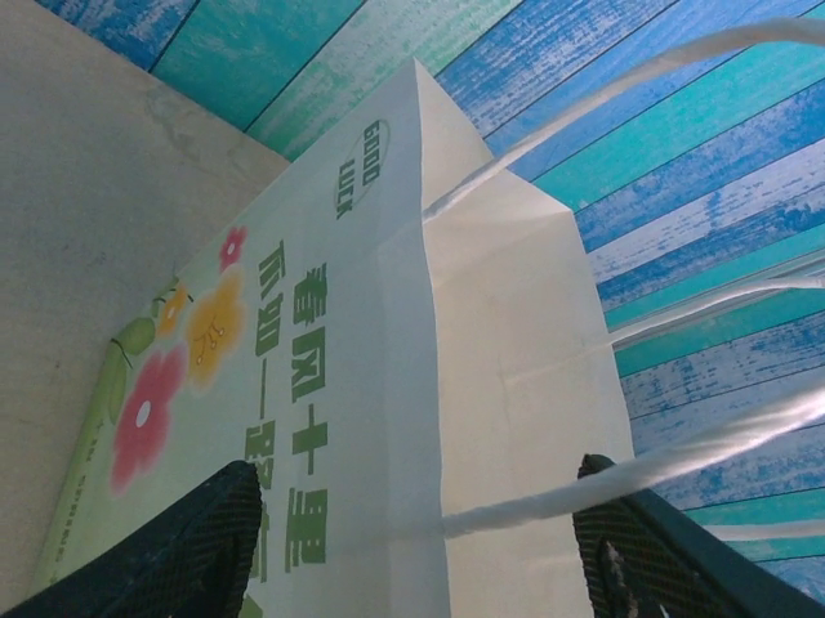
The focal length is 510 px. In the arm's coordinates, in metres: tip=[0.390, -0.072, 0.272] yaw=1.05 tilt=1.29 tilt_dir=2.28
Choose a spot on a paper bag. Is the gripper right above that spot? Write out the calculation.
Paper bag: at (407, 372)
Going straight down, the gripper lands at: (5, 611)
Error right in the picture ≈ 0.002 m
Error up in the picture ≈ 0.028 m
Picture right, in the arm's axes = (cos(yaw), sin(yaw)) = (cos(1.05), sin(1.05)) = (0.498, 0.867)
Picture up, in the arm's axes = (-sin(yaw), cos(yaw)) = (-0.867, 0.498)
Move = error right × picture right + error up × picture up = 0.002 × (0.498, 0.867) + 0.028 × (-0.867, 0.498) = (-0.023, 0.016) m
Target = tip + move = (0.390, -0.072) + (-0.023, 0.016) = (0.367, -0.056) m
Distance to move = √((-0.023)² + 0.016²) = 0.028 m
Lined up (within 0.02 m)? 0.028 ≥ 0.02, so no
